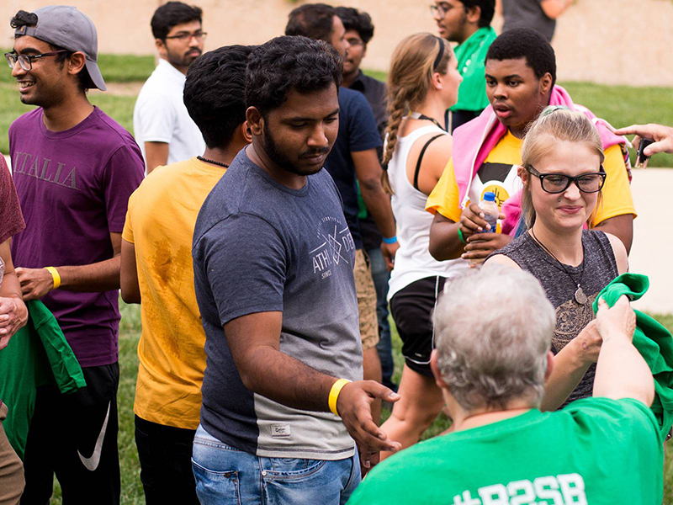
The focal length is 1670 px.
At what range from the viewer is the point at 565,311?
5.38 meters

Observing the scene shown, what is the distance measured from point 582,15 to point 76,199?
39.1m

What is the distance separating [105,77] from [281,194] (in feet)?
103

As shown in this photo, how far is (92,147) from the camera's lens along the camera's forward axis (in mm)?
7057

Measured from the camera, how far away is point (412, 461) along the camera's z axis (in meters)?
3.43

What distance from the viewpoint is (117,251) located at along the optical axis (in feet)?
23.4

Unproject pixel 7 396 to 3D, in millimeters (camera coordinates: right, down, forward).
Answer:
(-1290, 567, 6578)

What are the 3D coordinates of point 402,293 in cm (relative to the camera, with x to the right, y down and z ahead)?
(34, 21, 862)

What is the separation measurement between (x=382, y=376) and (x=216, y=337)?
232 inches

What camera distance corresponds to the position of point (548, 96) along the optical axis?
749cm

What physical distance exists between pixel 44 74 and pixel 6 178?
45.1 inches

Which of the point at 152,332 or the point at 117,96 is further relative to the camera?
the point at 117,96

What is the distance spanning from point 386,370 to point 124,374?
1.84 m

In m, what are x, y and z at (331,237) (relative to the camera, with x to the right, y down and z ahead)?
(-0.01, -0.04, 5.11)

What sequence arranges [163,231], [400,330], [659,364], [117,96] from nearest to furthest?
[659,364]
[163,231]
[400,330]
[117,96]

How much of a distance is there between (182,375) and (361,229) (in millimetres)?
5184

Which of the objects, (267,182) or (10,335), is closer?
(267,182)

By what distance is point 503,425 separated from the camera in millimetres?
3424

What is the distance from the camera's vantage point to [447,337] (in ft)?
11.5

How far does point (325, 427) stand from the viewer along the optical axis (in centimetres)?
507

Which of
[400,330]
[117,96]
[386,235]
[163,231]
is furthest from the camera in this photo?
[117,96]

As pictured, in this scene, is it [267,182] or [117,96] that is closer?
[267,182]

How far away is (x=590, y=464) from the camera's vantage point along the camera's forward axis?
3.44 metres
